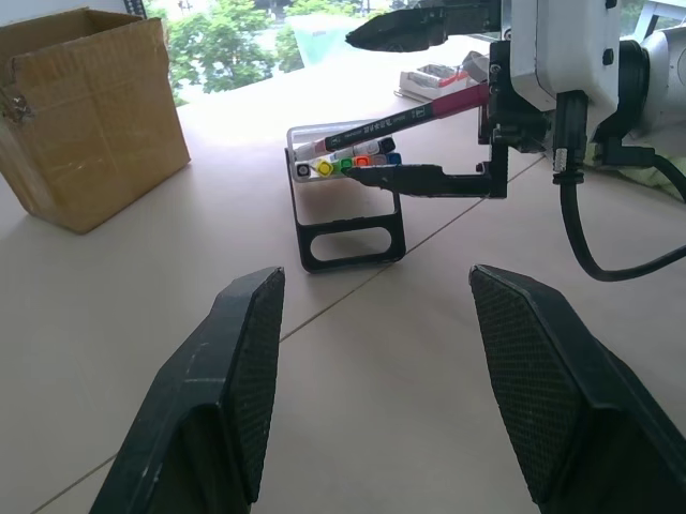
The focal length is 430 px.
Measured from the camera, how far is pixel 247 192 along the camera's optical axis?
1.336 feet

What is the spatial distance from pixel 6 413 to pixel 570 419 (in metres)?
0.289

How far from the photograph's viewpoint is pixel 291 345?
0.888ft

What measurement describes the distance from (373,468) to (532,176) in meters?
0.333

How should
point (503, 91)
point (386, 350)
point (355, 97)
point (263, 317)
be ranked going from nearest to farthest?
1. point (263, 317)
2. point (503, 91)
3. point (386, 350)
4. point (355, 97)

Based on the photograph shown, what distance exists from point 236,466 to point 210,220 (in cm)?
33.4

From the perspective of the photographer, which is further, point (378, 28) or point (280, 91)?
point (280, 91)

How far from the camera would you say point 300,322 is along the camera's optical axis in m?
0.284

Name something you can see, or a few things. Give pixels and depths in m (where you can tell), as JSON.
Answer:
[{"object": "pink-capped pen", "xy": [429, 109], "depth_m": 0.231}, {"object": "pen holder", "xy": [346, 205]}]

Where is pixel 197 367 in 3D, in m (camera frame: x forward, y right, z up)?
(0.063, -0.022, -0.017)

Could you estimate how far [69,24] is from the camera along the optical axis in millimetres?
402

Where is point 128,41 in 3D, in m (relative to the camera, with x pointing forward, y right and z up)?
(0.348, -0.179, 0.181)

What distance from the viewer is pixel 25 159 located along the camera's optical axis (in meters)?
0.320

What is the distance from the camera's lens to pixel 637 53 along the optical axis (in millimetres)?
197

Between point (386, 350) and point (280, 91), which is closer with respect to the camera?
point (386, 350)

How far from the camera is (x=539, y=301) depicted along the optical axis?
7.4 centimetres

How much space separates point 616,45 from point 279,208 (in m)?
0.282

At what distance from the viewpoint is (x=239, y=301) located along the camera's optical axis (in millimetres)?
76
